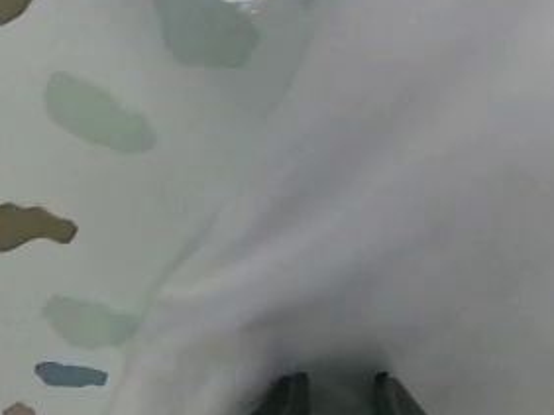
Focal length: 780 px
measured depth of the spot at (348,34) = 0.127 metres
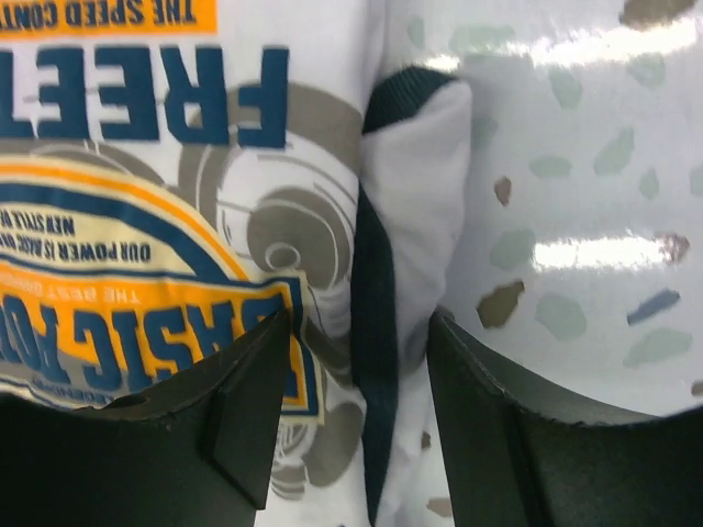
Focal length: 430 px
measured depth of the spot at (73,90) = 0.125 metres
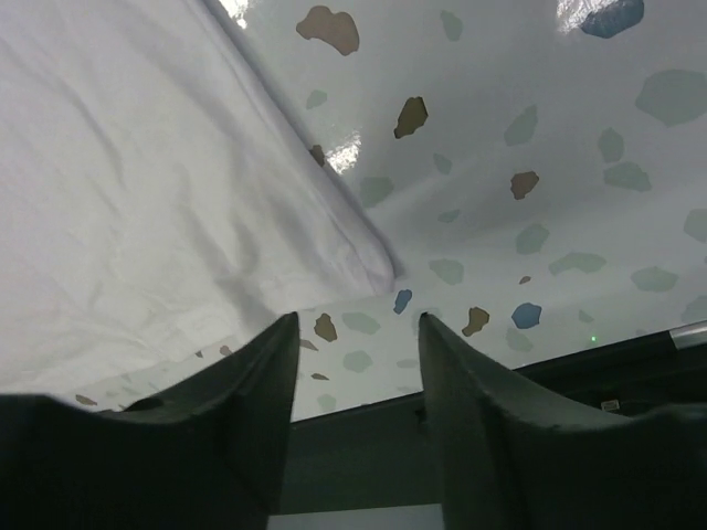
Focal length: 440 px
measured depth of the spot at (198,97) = 0.153 metres
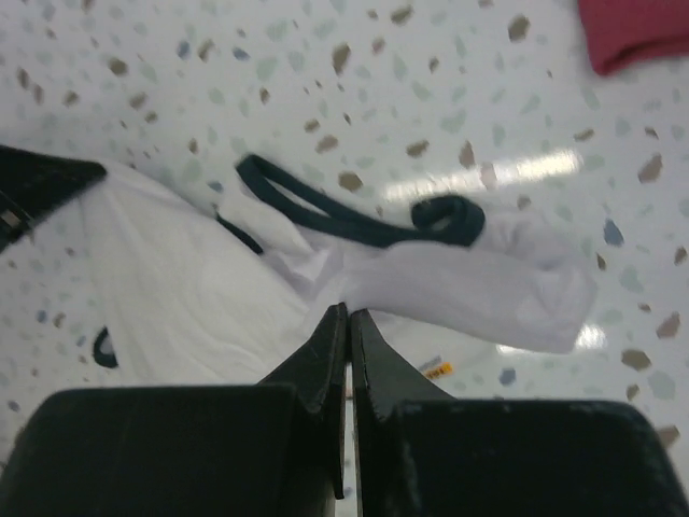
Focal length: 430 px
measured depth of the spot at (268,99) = 0.369 metres
